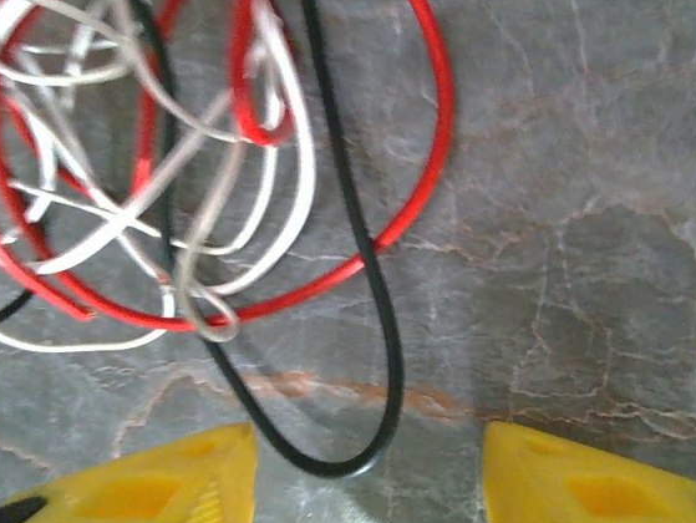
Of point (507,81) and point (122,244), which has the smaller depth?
That's point (507,81).
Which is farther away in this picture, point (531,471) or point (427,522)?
Point (427,522).
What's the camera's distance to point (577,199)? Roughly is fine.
Depth: 9 centimetres.
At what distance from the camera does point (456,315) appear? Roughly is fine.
10 centimetres.
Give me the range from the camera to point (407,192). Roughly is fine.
Depth: 10 centimetres.
